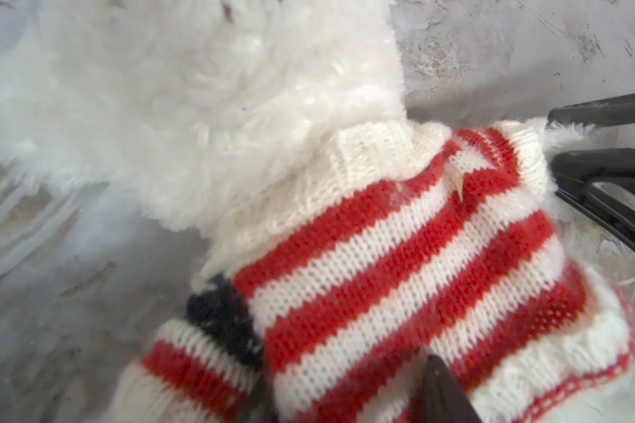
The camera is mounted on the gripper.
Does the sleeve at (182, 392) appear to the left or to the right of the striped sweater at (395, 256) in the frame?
left
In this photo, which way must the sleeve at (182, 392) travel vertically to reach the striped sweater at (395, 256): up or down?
up
